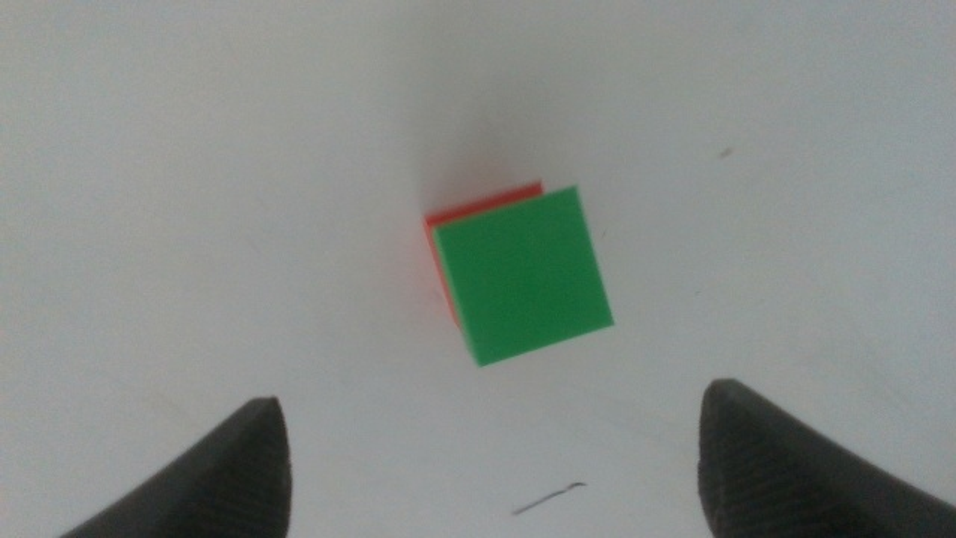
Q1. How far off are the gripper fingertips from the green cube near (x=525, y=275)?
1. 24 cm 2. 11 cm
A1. 2

